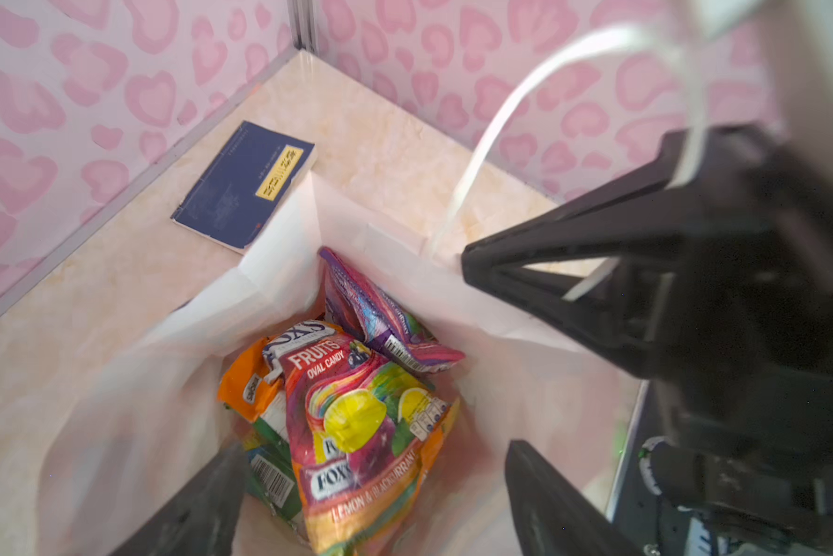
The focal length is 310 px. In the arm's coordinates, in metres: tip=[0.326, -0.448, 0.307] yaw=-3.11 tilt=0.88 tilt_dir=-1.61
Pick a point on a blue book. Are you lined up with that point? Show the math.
Blue book: pixel (229, 205)
Going straight down, the gripper lands at: (357, 442)
Error right in the picture ≈ -0.175 m
Error up in the picture ≈ 0.271 m
Picture right, in the arm's axes = (cos(yaw), sin(yaw)) = (cos(-3.11), sin(-3.11)) = (-1.000, -0.032)
Picture up, in the arm's axes = (-sin(yaw), cos(yaw)) = (0.032, -1.000)
Move = error right × picture right + error up × picture up = -0.175 × (-1.000, -0.032) + 0.271 × (0.032, -1.000) = (0.184, -0.265) m
Goal = tip + move = (0.326, -0.448) + (0.184, -0.265) = (0.510, -0.713) m
Distance to move = √(0.184² + (-0.265)²) = 0.323 m
Lined up (within 0.02 m)? 0.323 ≥ 0.02, so no
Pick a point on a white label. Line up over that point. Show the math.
White label: pixel (332, 479)
Going straight down, the gripper lands at: (357, 442)
Error right in the picture ≈ -0.014 m
Error up in the picture ≈ -0.017 m
Picture right, in the arm's axes = (cos(yaw), sin(yaw)) = (cos(-3.11), sin(-3.11)) = (-1.000, -0.032)
Picture up, in the arm's axes = (-sin(yaw), cos(yaw)) = (0.032, -1.000)
Move = error right × picture right + error up × picture up = -0.014 × (-1.000, -0.032) + (-0.017) × (0.032, -1.000) = (0.013, 0.017) m
Goal = tip + move = (0.326, -0.448) + (0.013, 0.017) = (0.339, -0.431) m
Distance to move = √(0.013² + 0.017²) = 0.021 m
Lined up before moving (within 0.02 m)? 0.021 ≥ 0.02, so no
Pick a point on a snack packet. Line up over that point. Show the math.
Snack packet: pixel (360, 307)
Going straight down, the gripper lands at: (357, 442)
Error right in the picture ≈ 0.002 m
Error up in the picture ≈ 0.082 m
Picture right, in the arm's axes = (cos(yaw), sin(yaw)) = (cos(-3.11), sin(-3.11)) = (-1.000, -0.032)
Picture up, in the arm's axes = (-sin(yaw), cos(yaw)) = (0.032, -1.000)
Move = error right × picture right + error up × picture up = 0.002 × (-1.000, -0.032) + 0.082 × (0.032, -1.000) = (0.001, -0.082) m
Goal = tip + move = (0.326, -0.448) + (0.001, -0.082) = (0.327, -0.530) m
Distance to move = √(0.001² + (-0.082)²) = 0.082 m
Lined up before moving (within 0.02 m)? 0.082 ≥ 0.02, so no
